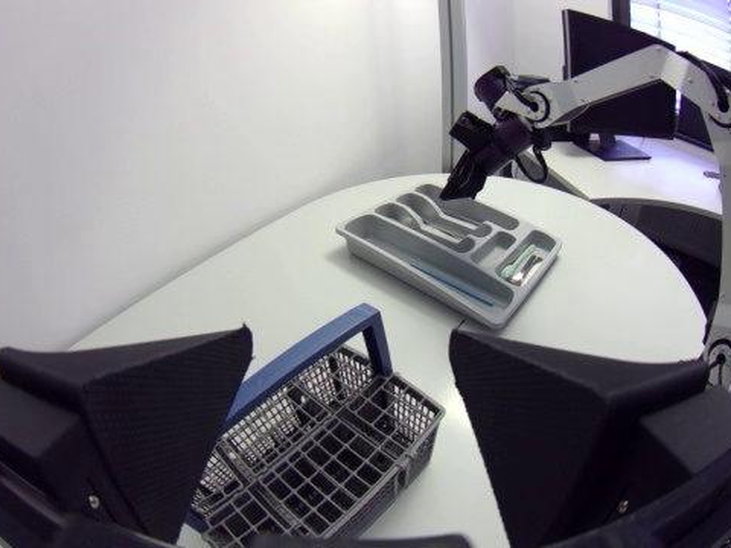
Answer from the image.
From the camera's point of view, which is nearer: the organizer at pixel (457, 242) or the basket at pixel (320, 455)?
basket
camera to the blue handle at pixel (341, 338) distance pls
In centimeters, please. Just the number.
23.3
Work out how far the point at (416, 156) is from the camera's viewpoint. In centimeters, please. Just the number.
122.5
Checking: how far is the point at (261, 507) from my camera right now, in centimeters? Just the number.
20.9
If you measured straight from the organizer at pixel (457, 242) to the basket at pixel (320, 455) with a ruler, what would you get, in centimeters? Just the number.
47.9
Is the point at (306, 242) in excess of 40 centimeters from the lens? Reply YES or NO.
YES
